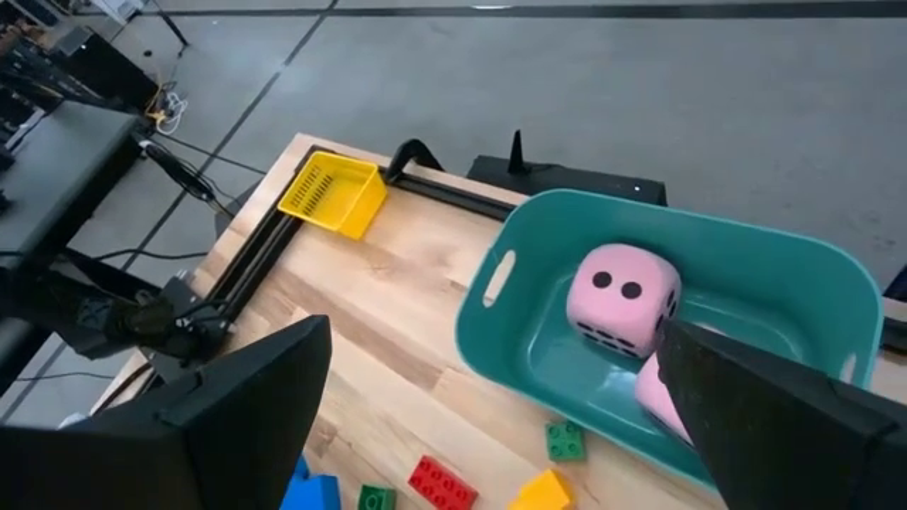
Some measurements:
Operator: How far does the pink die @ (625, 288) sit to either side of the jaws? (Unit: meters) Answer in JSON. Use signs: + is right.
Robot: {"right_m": 0.138}
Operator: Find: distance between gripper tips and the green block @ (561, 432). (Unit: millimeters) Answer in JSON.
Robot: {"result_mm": 367}
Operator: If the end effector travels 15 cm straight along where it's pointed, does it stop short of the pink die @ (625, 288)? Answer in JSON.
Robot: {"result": true}
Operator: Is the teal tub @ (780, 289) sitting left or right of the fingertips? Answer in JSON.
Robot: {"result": "right"}
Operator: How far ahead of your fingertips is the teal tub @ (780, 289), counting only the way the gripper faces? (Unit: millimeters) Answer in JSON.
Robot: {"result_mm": 247}
